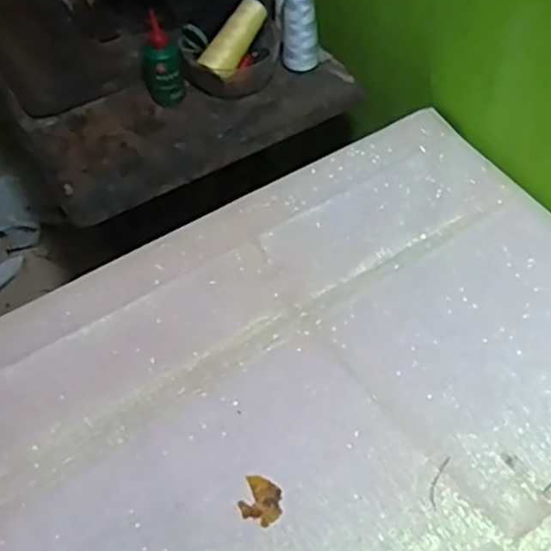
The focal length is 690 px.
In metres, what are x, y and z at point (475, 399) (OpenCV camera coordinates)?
(0.177, 0.109, 0.608)

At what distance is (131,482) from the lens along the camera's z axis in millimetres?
590

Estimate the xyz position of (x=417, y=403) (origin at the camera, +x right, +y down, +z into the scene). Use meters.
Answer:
(0.126, 0.112, 0.610)

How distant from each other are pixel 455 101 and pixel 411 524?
0.461 metres

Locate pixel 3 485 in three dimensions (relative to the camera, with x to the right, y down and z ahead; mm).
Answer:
(-218, 169, 593)

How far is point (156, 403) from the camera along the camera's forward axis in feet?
2.071

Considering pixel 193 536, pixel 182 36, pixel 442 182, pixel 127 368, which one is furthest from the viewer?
pixel 182 36

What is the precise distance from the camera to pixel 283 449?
1.954ft

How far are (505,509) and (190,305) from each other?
0.334m

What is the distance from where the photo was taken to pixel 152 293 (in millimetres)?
689

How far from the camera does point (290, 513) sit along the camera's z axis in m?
0.569

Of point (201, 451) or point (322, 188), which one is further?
point (322, 188)

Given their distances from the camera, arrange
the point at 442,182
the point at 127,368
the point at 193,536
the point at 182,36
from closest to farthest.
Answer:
the point at 193,536 < the point at 127,368 < the point at 442,182 < the point at 182,36

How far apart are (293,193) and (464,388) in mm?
270

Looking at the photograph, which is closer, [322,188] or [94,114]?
[322,188]

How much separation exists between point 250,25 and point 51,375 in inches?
17.94

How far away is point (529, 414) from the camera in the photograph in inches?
23.43

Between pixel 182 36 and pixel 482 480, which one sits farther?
pixel 182 36

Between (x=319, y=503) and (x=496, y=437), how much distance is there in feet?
0.520

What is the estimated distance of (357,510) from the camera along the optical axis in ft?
1.853

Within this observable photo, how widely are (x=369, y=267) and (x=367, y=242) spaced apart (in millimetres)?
29

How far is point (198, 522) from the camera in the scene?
1.864ft

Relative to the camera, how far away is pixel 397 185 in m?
0.734
